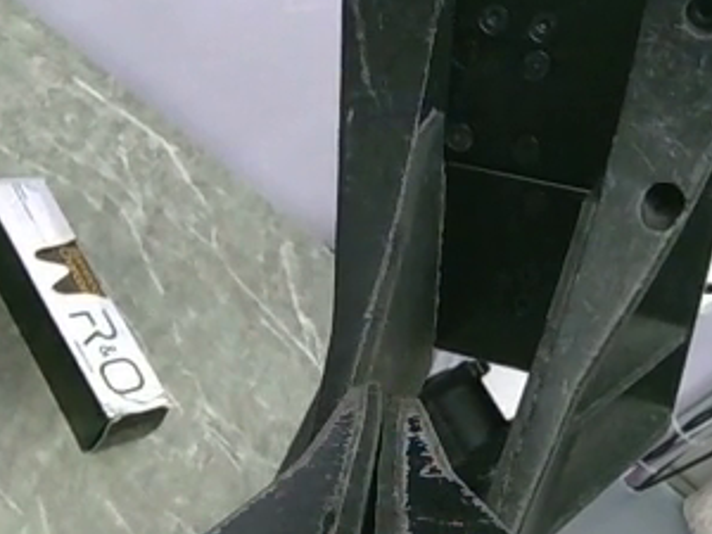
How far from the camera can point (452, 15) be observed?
0.17 metres

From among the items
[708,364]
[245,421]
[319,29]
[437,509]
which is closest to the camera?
[437,509]

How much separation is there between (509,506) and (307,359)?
600 mm

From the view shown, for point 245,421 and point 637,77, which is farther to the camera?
point 245,421

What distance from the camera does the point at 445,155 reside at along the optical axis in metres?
0.19

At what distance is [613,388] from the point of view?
0.563 feet

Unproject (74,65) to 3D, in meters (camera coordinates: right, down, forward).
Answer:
(-0.237, -0.171, 0.815)

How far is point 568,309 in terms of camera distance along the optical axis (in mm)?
160

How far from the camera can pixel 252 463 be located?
2.097ft

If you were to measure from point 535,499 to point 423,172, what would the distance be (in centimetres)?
6.4

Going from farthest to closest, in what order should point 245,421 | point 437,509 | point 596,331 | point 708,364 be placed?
point 708,364, point 245,421, point 596,331, point 437,509

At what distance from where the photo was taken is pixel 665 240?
0.519 feet

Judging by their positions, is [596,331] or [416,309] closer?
[596,331]

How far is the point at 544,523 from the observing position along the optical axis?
0.17 meters

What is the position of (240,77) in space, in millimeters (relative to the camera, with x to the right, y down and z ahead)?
(-102, -171, 857)

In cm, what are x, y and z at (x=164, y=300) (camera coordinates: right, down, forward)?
(-13.9, 2.5, 69.4)

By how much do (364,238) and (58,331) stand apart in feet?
1.43

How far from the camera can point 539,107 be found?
180 millimetres

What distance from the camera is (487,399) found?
59.2cm

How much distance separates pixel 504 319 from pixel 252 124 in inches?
27.39

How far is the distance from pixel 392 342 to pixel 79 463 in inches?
17.03

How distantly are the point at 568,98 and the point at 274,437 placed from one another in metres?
0.52

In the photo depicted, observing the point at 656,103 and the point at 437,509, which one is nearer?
the point at 437,509
